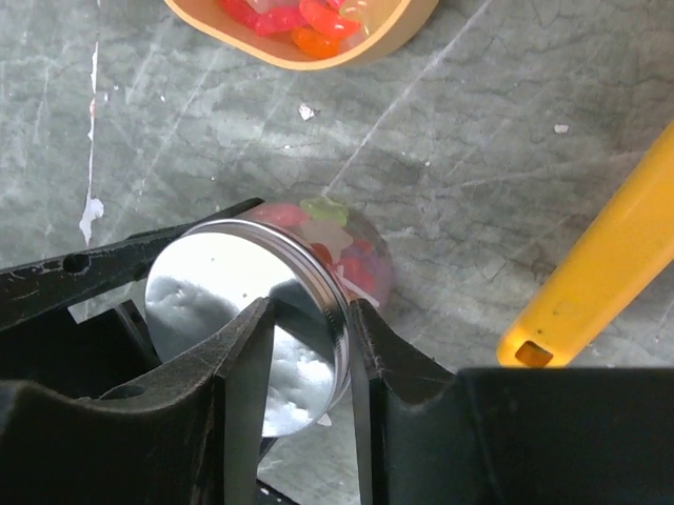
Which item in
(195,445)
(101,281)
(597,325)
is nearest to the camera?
(195,445)

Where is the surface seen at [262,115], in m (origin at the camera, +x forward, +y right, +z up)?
(0.200, -0.033, 0.060)

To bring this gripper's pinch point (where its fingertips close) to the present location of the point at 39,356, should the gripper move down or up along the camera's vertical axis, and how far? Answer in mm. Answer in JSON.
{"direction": "down", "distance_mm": 21}

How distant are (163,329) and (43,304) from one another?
42 mm

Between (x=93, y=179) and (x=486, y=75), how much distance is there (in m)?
0.21

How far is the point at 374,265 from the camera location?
0.19 m

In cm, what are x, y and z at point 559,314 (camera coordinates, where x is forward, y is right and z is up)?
(15.3, 7.4, -2.1)

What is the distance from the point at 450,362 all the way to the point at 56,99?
0.24 m

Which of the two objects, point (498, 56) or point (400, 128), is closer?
point (498, 56)

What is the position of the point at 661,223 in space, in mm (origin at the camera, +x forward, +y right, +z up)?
(127, 90, 8)

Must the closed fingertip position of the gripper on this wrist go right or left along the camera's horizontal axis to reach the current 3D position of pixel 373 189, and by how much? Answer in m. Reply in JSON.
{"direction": "right", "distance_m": 0.024}

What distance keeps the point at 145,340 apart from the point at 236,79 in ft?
0.44

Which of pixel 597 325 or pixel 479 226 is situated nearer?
pixel 597 325

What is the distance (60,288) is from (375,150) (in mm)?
132

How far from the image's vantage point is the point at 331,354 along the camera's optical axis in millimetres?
147

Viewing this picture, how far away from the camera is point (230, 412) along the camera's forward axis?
3.15 inches

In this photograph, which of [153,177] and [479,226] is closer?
[479,226]

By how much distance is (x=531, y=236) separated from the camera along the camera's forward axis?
0.18 metres

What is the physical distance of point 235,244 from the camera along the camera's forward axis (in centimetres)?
14.9

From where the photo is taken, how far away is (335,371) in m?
0.15

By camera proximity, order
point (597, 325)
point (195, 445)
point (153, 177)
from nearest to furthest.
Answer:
point (195, 445) < point (597, 325) < point (153, 177)

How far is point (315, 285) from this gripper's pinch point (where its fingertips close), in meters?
0.009

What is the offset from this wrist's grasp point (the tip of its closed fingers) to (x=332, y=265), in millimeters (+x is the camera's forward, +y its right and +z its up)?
(7, 7, 14)

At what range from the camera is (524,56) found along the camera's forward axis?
0.16 metres

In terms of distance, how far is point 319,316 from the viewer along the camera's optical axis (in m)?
0.14

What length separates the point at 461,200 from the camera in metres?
0.18

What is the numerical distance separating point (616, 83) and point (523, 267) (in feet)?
0.23
